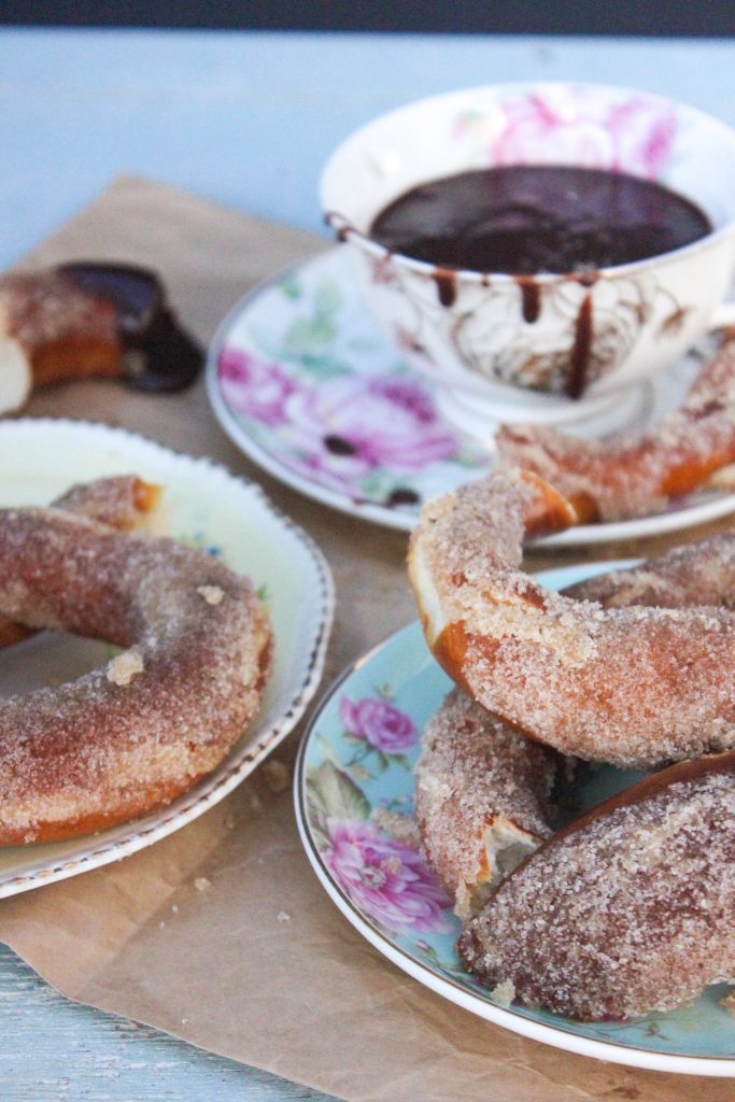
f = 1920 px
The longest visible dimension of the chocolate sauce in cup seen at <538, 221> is 0.088 meters.
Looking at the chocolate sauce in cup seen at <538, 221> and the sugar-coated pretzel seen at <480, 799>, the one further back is the chocolate sauce in cup.
